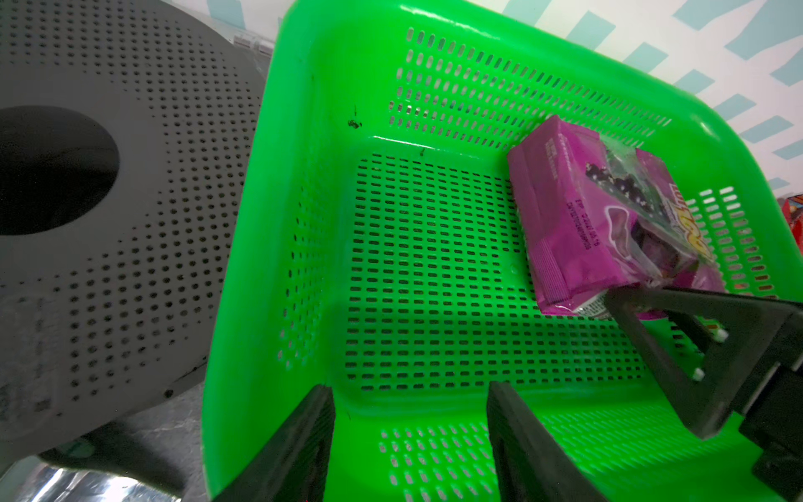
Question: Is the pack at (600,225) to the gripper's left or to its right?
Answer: The pack at (600,225)? right.

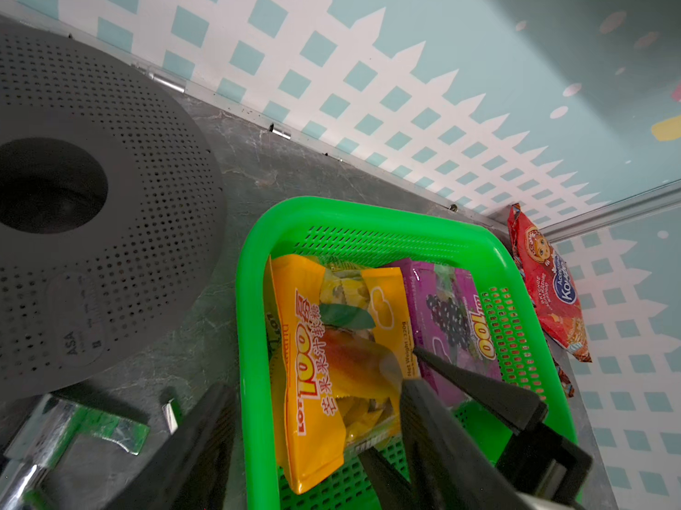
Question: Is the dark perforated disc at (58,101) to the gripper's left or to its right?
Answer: The dark perforated disc at (58,101)? left.

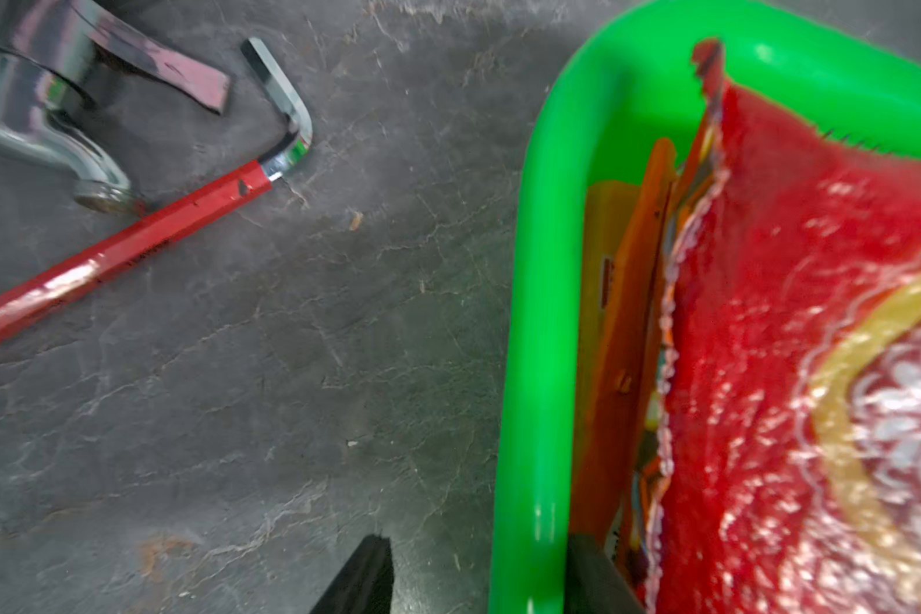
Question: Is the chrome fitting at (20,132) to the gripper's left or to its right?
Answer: The chrome fitting at (20,132)? left.

